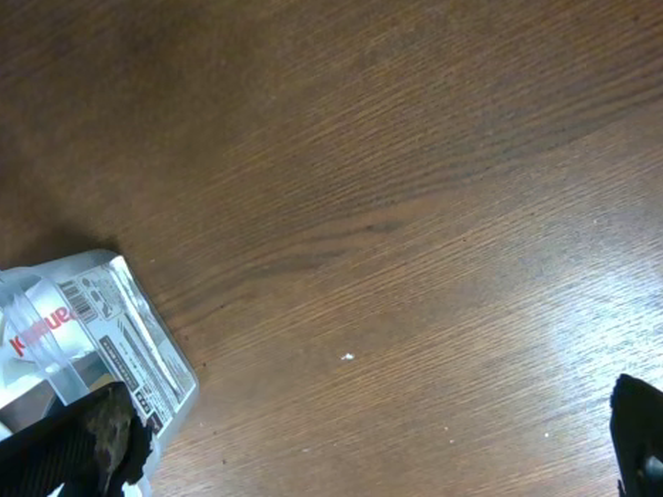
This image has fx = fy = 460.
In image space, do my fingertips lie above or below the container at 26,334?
The fingertips appear below the container at 26,334 in the picture.
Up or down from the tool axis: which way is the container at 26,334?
Go down.
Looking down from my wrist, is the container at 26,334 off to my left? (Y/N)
Y
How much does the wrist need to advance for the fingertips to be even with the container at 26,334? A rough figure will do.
Estimated 0.08 m.
